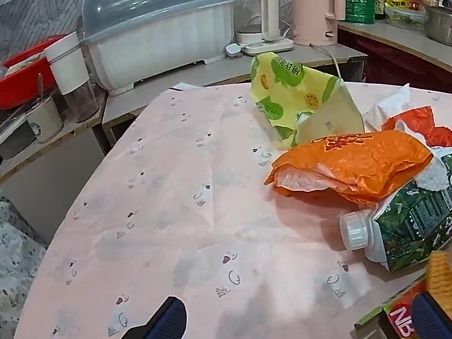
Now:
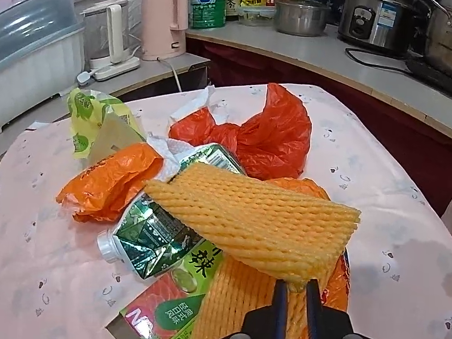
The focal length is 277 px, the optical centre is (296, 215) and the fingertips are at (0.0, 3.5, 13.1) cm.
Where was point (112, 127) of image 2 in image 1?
[335, 102]
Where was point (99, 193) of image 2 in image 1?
[377, 175]
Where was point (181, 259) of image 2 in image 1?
[429, 257]
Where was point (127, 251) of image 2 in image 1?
[385, 241]
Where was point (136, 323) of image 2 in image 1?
[400, 323]
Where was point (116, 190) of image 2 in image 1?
[390, 175]
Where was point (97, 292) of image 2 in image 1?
[319, 279]
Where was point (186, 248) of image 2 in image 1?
[435, 247]
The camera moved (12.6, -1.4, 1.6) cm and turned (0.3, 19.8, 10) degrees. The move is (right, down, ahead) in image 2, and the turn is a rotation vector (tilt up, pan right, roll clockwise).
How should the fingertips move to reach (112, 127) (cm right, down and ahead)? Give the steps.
In image 1: (335, 102)
Lens distortion: too large to triangulate
Estimated depth ≈ 23.1 cm
Right of the camera ≈ -19.1 cm
Down from the camera ≈ -9.1 cm
Offset = (right, down, depth) − fingertips = (-19.1, -9.1, 23.1) − (0.0, 3.5, 13.1) = (-19.1, -12.6, 10.0) cm
Between the fingers? no
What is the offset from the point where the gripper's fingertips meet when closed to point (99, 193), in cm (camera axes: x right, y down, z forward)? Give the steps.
In image 1: (377, 175)
Lens distortion: too large to triangulate
Estimated depth ≈ 16.5 cm
Right of the camera ≈ -14.4 cm
Down from the camera ≈ -1.6 cm
Offset = (right, down, depth) − fingertips = (-14.4, -1.6, 16.5) − (0.0, 3.5, 13.1) = (-14.4, -5.1, 3.4) cm
Between the fingers? no
